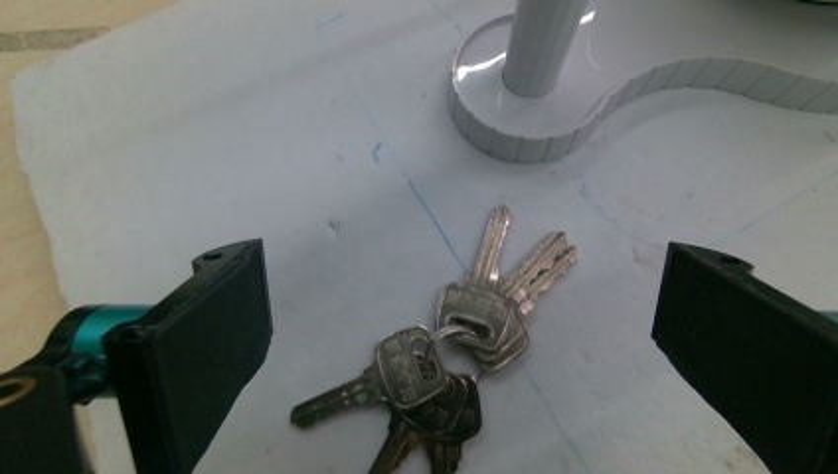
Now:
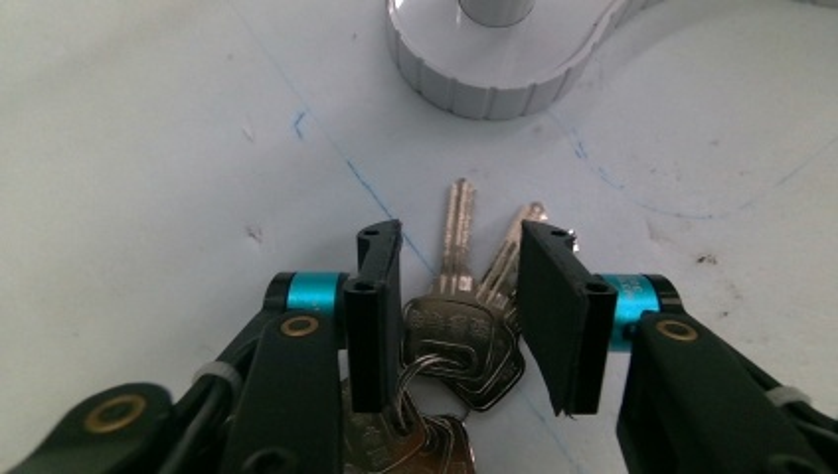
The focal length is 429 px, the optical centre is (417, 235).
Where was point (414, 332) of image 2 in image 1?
[448, 306]
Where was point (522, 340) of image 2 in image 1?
[530, 326]
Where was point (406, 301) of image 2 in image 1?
[446, 283]
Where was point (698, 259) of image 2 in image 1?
hidden
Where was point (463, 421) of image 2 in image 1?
[476, 381]
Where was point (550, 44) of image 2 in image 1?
[565, 112]
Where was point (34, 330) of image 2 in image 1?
[167, 275]
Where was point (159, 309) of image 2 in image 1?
hidden
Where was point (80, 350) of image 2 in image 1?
hidden
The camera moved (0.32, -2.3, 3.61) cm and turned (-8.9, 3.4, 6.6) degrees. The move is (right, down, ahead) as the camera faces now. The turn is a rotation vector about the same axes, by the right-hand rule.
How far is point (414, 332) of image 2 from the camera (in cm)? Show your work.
Match in image 1: (448, 306)
Lens distortion: small
Without the rotation = (448, 306) rotated by (8.9, -3.4, -6.6) degrees = (426, 236)
Disparity in y = 236 - 332 = -96 px
Pixels from centre = 236 - 235 = 1 px
Depth = (focal length * move down - pixels from centre * move ahead) / disparity = (429 * (-2.3) - 1 * 3.61) / (-96) = (-986.7 - 3.61) / (-96) = -990.31 / (-96) = 10.3 cm
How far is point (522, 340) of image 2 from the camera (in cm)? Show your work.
Match in image 1: (530, 326)
Lens distortion: small
Without the rotation = (530, 326) rotated by (8.9, -3.4, -6.6) degrees = (507, 246)
Disparity in y = 246 - 340 = -94 px
Pixels from centre = 246 - 235 = 11 px
Depth = (focal length * move down - pixels from centre * move ahead) / disparity = (429 * (-2.3) - 11 * 3.61) / (-94) = (-986.7 - 39.71) / (-94) = -1026.41 / (-94) = 10.9 cm
